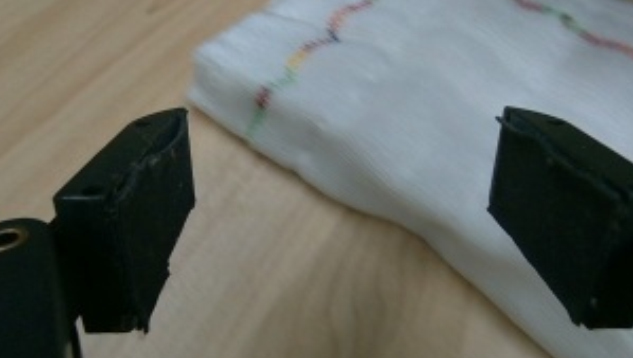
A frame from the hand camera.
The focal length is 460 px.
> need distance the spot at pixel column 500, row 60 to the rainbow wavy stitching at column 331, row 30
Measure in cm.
Close to 6.3 centimetres.
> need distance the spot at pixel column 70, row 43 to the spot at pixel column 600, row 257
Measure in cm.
Close to 19.8 centimetres.
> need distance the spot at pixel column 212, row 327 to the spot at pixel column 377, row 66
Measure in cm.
Close to 10.0 centimetres.
